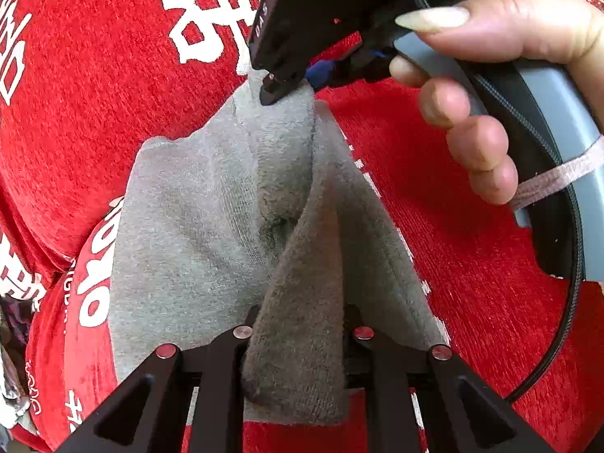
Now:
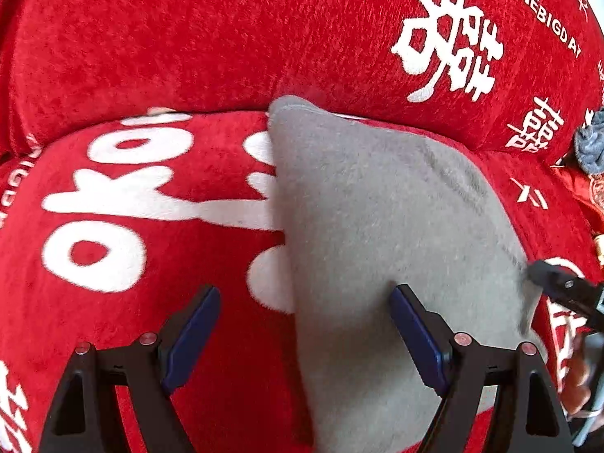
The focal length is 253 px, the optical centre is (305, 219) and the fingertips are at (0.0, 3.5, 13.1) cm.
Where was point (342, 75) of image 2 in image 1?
[172, 108]
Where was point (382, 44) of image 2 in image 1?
[171, 66]
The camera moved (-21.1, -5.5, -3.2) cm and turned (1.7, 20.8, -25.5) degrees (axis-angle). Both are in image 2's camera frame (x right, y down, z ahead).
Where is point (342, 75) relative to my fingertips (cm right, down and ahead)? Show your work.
Match in image 1: (172, 108)
Lens distortion: too large to triangulate
Depth by eye ≈ 23.3 cm
Right of the camera ≈ 3.9 cm
Down from the camera ≈ -15.1 cm
From the fingertips = (right, down, depth) − fingertips = (3.9, -15.1, 23.3) − (0.0, 3.5, 13.1) = (3.9, -18.6, 10.2) cm
If I closed now, would that point be between the fingertips? no
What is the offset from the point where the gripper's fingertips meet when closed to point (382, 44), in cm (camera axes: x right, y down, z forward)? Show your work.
Match in image 1: (171, 66)
Lens distortion: too large to triangulate
Depth by eye ≈ 20.3 cm
Right of the camera ≈ 7.8 cm
Down from the camera ≈ -17.7 cm
From the fingertips = (right, down, depth) − fingertips = (7.8, -17.7, 20.3) − (0.0, 3.5, 13.1) = (7.8, -21.2, 7.2) cm
If I closed now, would that point be between the fingertips? no
